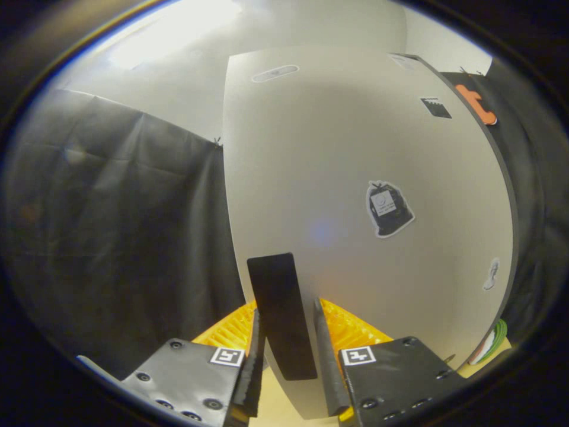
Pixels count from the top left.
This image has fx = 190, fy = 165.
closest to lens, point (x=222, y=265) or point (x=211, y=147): point (x=222, y=265)
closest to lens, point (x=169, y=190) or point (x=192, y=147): point (x=169, y=190)
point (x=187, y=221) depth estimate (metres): 0.74
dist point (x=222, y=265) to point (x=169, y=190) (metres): 0.43
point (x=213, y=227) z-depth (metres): 0.84
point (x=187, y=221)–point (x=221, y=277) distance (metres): 0.31
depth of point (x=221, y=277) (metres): 0.78
